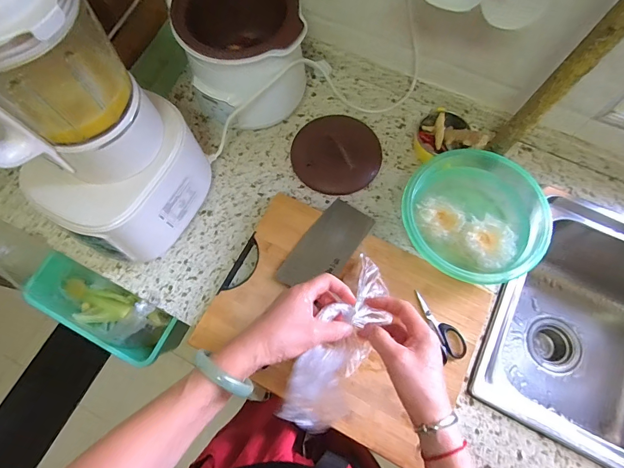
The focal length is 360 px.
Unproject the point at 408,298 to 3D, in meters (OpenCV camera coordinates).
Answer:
(0.152, 0.102, 0.574)

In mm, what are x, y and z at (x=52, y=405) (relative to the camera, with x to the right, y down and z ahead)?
(-936, 618, 1291)

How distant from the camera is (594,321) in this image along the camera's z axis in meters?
0.823

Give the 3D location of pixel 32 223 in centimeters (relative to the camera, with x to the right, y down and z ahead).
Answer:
(-50.7, -2.0, 64.8)

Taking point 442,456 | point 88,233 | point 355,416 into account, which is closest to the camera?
point 442,456

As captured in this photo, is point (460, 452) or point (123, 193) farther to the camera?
point (123, 193)

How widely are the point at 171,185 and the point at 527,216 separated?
0.579 meters

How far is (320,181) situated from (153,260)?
0.325 m

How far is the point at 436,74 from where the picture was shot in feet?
2.177

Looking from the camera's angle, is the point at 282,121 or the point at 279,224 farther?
the point at 282,121

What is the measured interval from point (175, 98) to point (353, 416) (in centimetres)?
68.3

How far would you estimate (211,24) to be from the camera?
667 millimetres

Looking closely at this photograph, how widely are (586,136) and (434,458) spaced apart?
600 millimetres

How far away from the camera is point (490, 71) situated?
616 millimetres

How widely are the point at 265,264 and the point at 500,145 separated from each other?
0.443 metres

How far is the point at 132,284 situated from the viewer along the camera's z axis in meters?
0.615

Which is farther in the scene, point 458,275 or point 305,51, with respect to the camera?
point 305,51

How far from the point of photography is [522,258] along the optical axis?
1.878ft

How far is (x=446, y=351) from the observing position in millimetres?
548

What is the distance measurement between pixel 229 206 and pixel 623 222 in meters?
0.707

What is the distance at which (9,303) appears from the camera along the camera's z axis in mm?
1727

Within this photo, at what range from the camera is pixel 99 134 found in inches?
16.74

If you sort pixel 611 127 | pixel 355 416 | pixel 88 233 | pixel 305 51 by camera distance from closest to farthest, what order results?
1. pixel 88 233
2. pixel 355 416
3. pixel 611 127
4. pixel 305 51
